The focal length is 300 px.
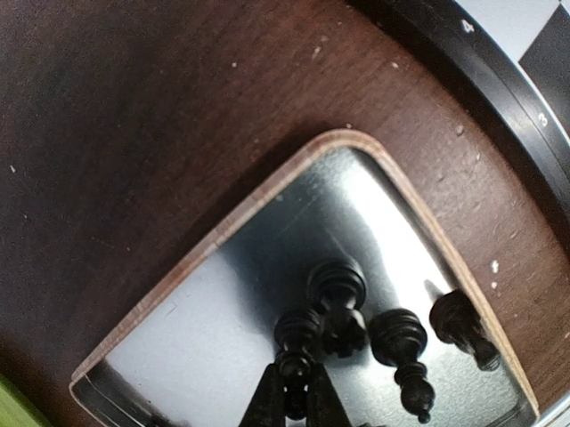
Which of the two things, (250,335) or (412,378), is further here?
(250,335)

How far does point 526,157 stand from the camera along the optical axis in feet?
0.211

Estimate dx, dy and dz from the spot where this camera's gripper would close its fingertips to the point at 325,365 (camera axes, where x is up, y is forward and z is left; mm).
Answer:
(2, 6, -11)

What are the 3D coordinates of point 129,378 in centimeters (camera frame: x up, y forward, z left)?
(-7.2, 11.1, 7.5)

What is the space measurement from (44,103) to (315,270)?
0.386 ft

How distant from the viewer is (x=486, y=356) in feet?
0.202

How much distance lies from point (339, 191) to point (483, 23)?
6.1cm

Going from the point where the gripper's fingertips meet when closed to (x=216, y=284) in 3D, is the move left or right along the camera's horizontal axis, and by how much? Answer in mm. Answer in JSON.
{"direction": "left", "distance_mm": 25}

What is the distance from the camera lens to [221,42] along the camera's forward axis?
0.074m

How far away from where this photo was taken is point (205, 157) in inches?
3.27

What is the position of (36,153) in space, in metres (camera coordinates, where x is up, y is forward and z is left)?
(0.027, 0.086, 0.101)

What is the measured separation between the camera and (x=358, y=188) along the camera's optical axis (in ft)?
0.267

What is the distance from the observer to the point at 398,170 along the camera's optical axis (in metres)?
0.069

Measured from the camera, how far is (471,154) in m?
0.077

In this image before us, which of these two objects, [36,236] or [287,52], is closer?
[287,52]

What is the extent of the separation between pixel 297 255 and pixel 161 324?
5.8 cm

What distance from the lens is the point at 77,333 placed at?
10.8 cm

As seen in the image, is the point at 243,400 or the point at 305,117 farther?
the point at 243,400

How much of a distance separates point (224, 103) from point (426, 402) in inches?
3.82

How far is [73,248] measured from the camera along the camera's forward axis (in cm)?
9.5

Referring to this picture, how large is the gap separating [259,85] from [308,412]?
0.089 m

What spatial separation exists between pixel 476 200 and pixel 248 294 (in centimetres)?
7.8

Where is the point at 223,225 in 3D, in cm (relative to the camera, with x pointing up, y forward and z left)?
(-0.1, 7.7, 1.8)

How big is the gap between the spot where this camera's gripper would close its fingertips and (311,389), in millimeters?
19

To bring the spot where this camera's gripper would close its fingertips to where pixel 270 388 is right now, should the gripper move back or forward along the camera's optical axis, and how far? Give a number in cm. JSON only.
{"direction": "back", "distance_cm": 1.8}
